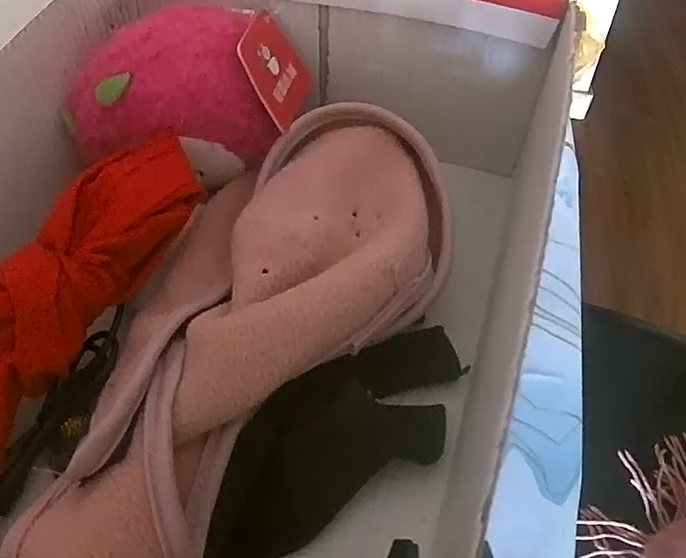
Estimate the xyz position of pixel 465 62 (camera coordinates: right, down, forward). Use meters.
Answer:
(0.051, -0.097, 0.275)

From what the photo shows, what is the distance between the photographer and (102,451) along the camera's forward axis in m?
0.19

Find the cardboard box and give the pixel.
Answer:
(526, 295)

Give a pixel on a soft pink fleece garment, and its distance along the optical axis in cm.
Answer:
(316, 330), 20.7 cm

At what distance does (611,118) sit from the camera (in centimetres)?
150.9

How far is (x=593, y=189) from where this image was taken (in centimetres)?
135.5

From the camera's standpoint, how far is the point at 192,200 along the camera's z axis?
25.1 centimetres

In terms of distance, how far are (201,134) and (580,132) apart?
139.2 centimetres

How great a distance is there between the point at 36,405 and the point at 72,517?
76 mm

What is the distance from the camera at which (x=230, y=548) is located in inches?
8.29

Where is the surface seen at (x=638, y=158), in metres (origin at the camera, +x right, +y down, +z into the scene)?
(0.683, -0.310, 1.421)

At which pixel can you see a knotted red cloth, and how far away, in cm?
[45,304], 21.4 cm

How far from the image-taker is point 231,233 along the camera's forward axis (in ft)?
0.85

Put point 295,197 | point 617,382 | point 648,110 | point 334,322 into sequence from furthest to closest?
point 648,110
point 617,382
point 295,197
point 334,322

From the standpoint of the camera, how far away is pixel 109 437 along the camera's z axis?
188 mm

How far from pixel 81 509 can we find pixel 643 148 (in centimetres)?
154.6

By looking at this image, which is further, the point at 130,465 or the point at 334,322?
the point at 334,322

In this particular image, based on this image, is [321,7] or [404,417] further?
[321,7]

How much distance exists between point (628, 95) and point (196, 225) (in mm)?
1606

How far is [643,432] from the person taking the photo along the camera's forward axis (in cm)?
57.9

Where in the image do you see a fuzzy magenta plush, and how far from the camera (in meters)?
(176, 75), 0.243 meters
